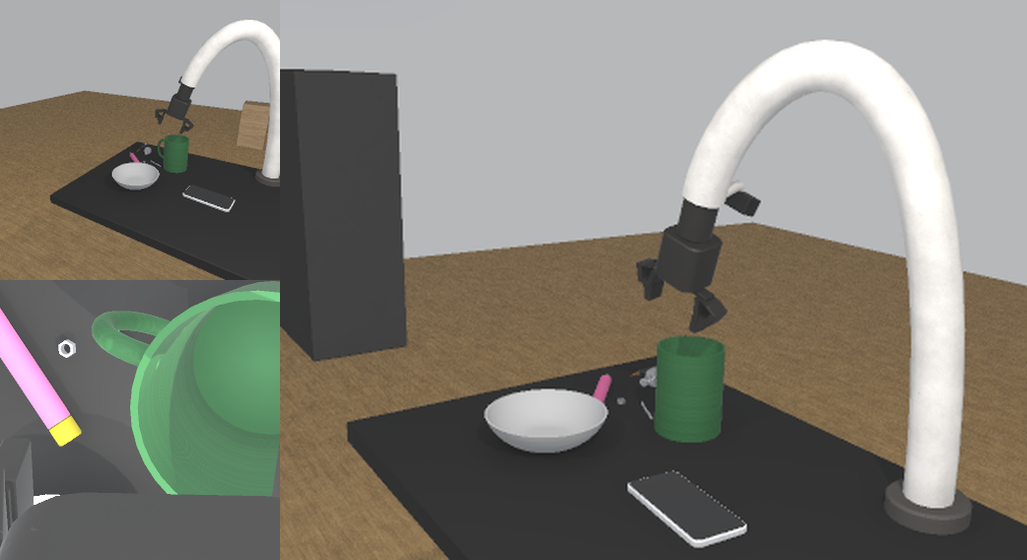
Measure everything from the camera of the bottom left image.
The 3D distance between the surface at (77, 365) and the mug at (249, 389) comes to 0.11 m.
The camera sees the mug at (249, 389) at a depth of 0.29 m.
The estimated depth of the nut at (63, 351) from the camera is 0.32 m.
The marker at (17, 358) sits 0.31 m from the camera.
